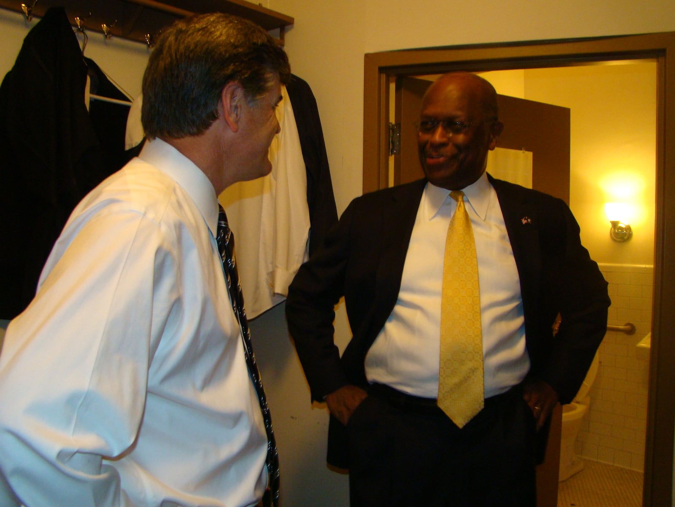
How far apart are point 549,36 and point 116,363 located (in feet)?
5.83

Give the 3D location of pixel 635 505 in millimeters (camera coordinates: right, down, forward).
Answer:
(1692, 1427, 2629)

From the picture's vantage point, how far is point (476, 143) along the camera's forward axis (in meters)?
1.35

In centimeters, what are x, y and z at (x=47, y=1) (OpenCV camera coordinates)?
(-97, -84, 156)

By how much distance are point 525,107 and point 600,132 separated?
54.2 inches

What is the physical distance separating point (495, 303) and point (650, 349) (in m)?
0.81

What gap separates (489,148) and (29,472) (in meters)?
1.34

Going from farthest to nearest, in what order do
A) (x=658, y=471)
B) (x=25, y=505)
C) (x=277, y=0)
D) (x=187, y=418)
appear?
(x=277, y=0) → (x=658, y=471) → (x=187, y=418) → (x=25, y=505)

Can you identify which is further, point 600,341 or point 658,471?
point 658,471

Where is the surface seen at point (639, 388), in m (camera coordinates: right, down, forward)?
(1.96, 0.88, 3.01)

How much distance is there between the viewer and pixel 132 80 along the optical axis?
1841mm

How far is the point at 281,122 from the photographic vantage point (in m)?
1.76

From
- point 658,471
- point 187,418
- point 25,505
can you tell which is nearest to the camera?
point 25,505

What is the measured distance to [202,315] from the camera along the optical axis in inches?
27.2

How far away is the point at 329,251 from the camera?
140cm

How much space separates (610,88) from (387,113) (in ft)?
7.21

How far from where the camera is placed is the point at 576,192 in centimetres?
333

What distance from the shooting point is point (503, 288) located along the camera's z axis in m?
1.25

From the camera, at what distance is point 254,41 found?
0.86 m

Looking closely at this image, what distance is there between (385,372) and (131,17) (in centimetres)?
158

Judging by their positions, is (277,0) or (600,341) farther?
(277,0)

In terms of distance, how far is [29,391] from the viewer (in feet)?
1.60

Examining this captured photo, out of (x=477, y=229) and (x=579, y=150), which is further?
(x=579, y=150)
